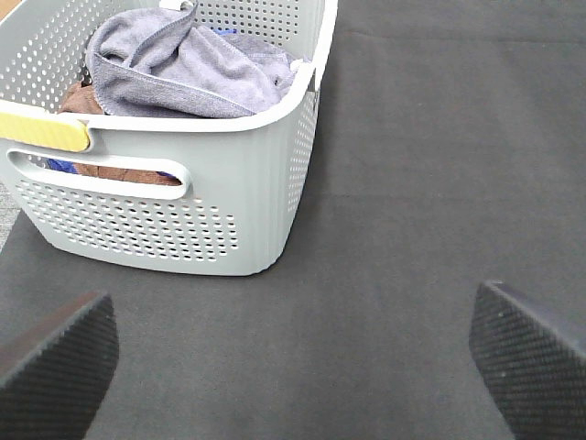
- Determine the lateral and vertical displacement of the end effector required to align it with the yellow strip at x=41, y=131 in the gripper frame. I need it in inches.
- Correction is 5.5in to the left and 0.7in up.
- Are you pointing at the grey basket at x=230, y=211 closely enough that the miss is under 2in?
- No.
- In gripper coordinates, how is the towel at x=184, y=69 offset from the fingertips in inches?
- 4.5in to the left, 1.1in up and 17.1in forward in the hand's frame.
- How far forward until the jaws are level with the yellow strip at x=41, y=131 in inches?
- 6.1in along the approach axis.
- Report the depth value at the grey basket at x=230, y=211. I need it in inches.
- The grey basket at x=230, y=211 sits about 12.5in away.
